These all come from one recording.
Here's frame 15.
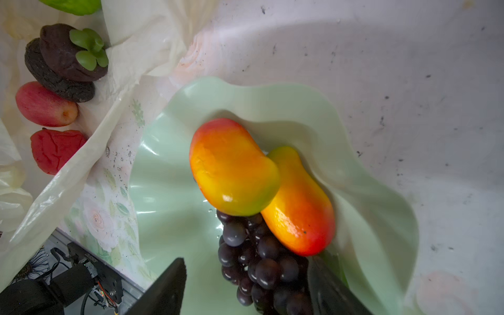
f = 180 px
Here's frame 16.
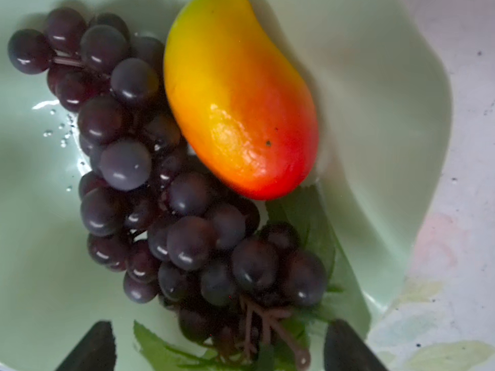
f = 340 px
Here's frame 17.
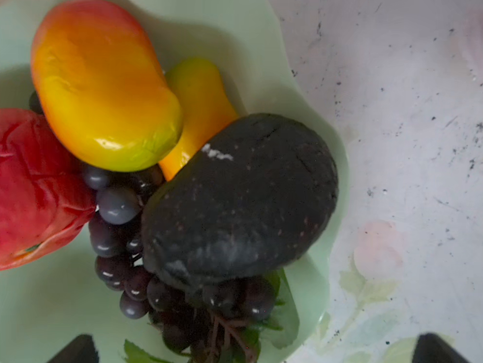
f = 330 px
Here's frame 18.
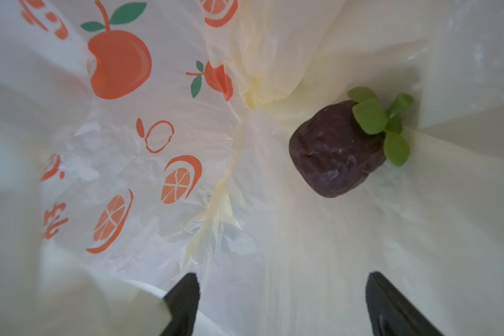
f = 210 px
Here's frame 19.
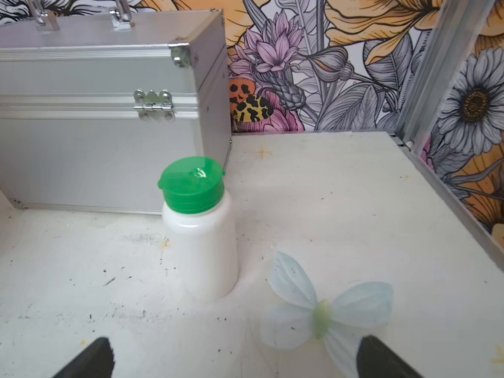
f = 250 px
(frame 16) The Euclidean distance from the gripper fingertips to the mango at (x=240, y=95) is 0.07 meters.
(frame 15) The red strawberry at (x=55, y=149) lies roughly 0.34 meters from the fingertips.
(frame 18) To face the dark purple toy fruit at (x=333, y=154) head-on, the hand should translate 0.03 meters to the right and 0.03 meters up.
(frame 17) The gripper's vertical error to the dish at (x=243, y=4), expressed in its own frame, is 0.08 meters up.
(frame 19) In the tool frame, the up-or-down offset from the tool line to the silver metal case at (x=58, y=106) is 0.06 meters up.
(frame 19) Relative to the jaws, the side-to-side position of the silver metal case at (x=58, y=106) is 0.15 meters to the left.
